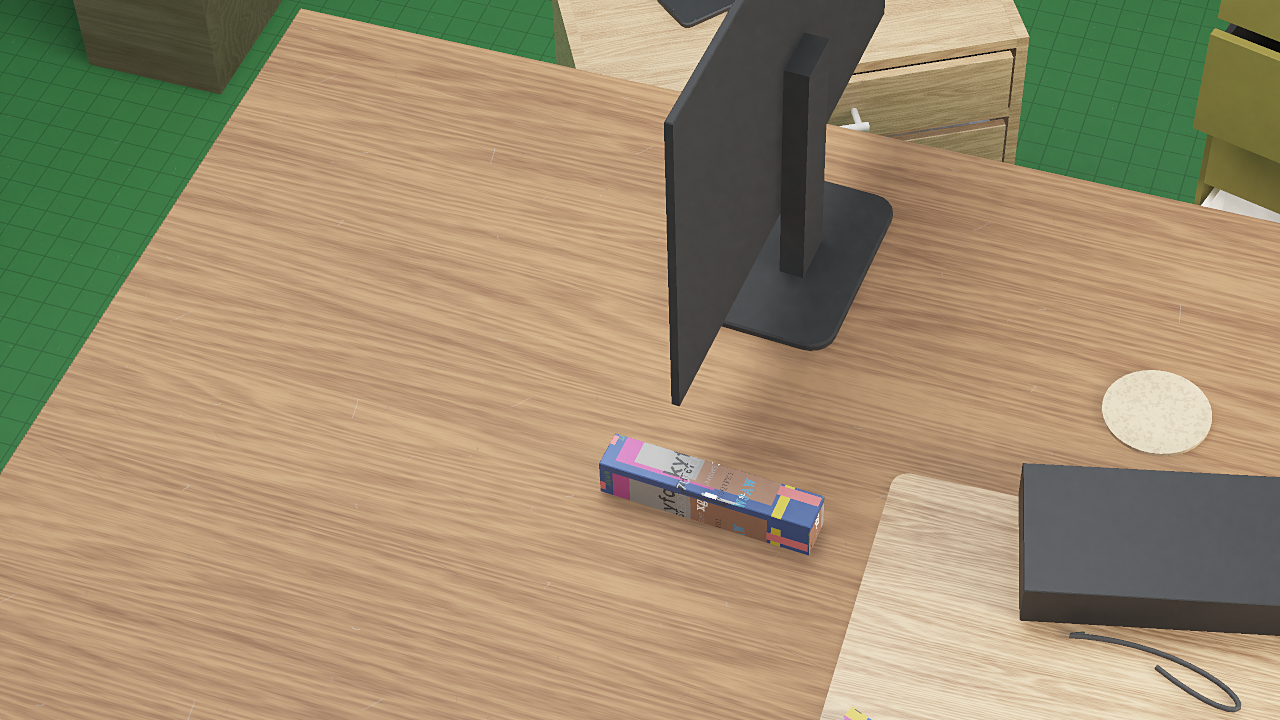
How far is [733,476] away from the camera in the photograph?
2.343m

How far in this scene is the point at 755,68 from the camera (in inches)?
89.03

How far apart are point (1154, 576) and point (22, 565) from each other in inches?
40.22

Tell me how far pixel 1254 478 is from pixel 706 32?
98.7 centimetres

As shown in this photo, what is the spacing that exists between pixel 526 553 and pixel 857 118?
88.5cm

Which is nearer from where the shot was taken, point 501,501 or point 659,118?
point 501,501

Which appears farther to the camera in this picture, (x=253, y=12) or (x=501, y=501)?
(x=253, y=12)

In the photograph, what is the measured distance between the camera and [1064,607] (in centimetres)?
225.9

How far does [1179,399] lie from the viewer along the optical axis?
243.9 cm

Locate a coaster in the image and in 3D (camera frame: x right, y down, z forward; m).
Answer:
(1156, 413), at (0.488, 0.051, 2.428)

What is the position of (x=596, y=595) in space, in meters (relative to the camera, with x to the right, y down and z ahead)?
(-0.039, 0.212, 2.312)

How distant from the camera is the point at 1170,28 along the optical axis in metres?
3.852

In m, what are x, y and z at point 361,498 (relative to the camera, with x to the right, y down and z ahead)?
(-0.259, 0.129, 2.392)

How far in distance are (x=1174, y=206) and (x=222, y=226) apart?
3.187ft

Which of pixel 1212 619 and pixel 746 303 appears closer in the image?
pixel 1212 619

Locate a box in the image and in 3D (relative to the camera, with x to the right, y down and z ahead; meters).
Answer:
[712,494], at (0.066, 0.122, 2.330)

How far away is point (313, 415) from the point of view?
2.460 meters

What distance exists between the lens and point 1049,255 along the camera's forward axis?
2571 millimetres

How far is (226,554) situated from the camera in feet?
7.722
